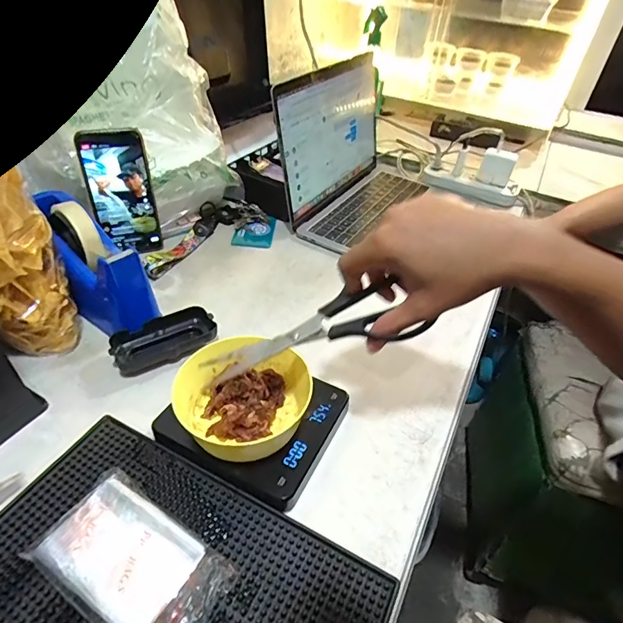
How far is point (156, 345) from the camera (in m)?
0.466
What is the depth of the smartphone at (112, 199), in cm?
57.1
